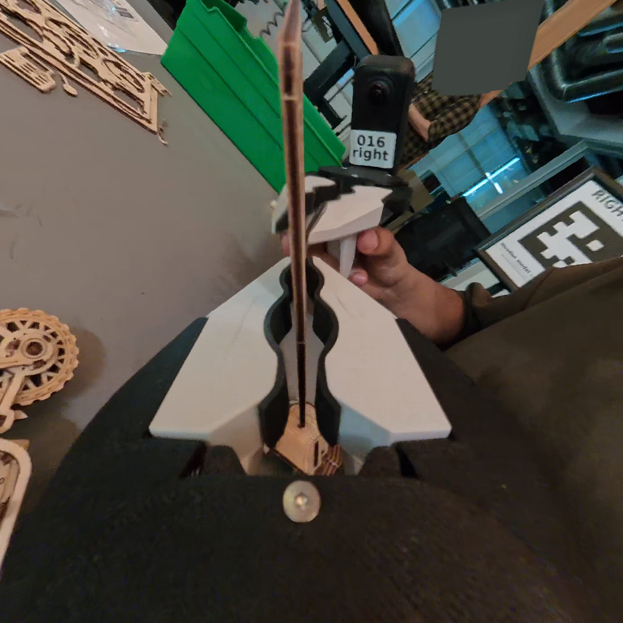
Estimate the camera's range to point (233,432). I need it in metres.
0.068 m
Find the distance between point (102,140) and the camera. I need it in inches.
9.3 in
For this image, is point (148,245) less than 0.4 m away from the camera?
yes
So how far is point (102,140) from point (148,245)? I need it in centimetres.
10.2 cm
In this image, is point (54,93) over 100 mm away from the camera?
yes
